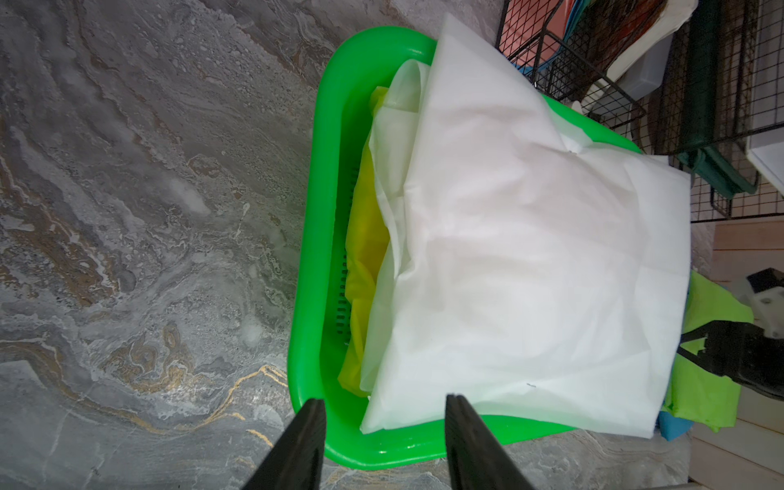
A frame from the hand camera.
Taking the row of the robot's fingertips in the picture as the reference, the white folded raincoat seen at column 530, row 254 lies above it.
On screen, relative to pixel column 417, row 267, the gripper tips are lower.
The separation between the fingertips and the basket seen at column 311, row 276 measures 79 millimetres.
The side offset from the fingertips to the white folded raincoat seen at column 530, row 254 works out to 87 millimetres right.
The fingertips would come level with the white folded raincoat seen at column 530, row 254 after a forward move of 84 millimetres.
